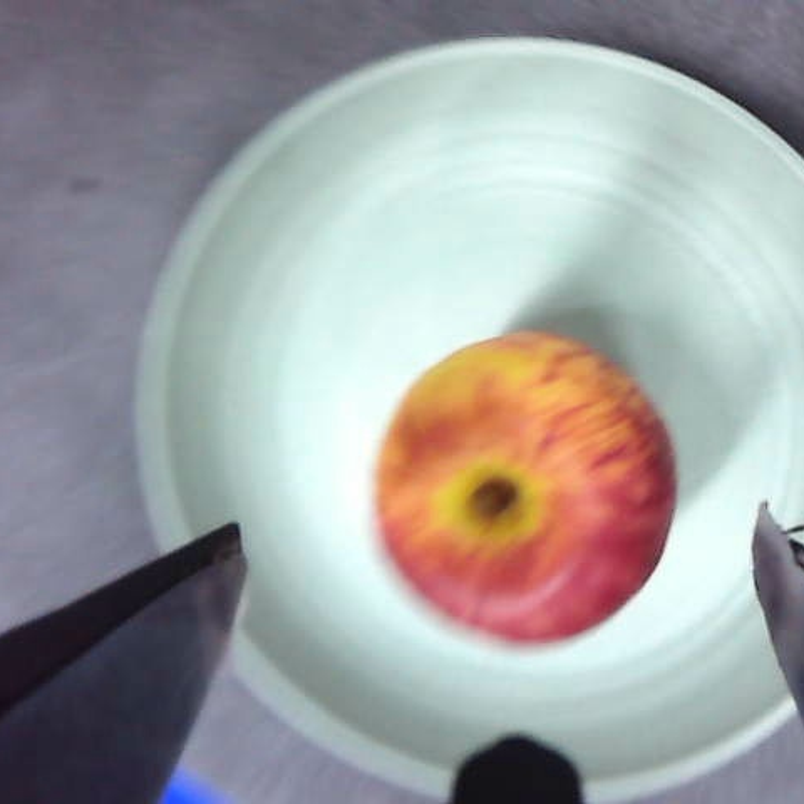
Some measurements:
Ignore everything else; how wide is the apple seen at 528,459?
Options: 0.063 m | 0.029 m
0.063 m
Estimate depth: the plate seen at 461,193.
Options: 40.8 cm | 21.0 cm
21.0 cm
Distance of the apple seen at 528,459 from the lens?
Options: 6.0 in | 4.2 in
6.0 in
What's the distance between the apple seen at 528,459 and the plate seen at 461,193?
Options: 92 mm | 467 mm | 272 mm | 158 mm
92 mm
